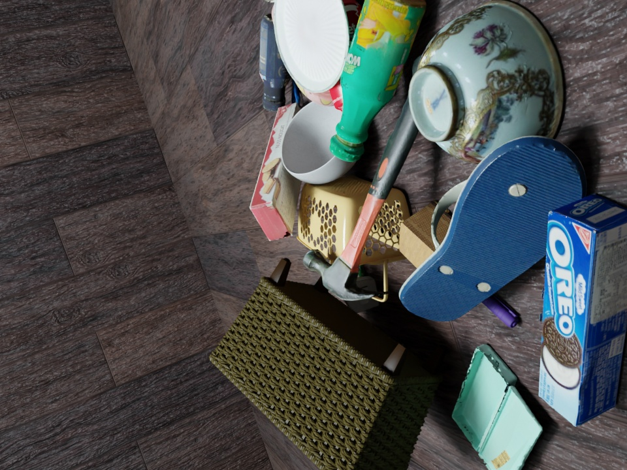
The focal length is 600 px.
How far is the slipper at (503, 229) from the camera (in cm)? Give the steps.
Opposite edges: (554, 139), (437, 321)
Actual size across the line of sight ≈ 23.0 cm
Size in the image = √((554 − 437)² + (321 − 139)²) = 216 px
Distance from the camera = focal length × actual size / size in the image = 600 × 23.0 / 216 = 63.9 cm
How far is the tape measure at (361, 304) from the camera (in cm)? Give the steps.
Opposite edges: (360, 275), (360, 312)
Actual size across the line of sight ≈ 6.4 cm
Size in the image = 312 − 275 = 37 px
Distance from the camera = focal length × actual size / size in the image = 600 × 6.4 / 37 = 103.8 cm
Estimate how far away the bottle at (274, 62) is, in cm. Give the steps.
Opposite edges: (267, 14), (277, 110)
Actual size across the line of sight ≈ 16.5 cm
Size in the image = √((277 − 267)² + (110 − 14)²) = 97 px
Distance from the camera = focal length × actual size / size in the image = 600 × 16.5 / 97 = 102.1 cm
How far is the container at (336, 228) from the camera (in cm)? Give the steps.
Opposite edges: (304, 184), (385, 301)
Actual size across the line of sight ≈ 21.6 cm
Size in the image = √((385 − 304)² + (301 − 184)²) = 142 px
Distance from the camera = focal length × actual size / size in the image = 600 × 21.6 / 142 = 91.3 cm
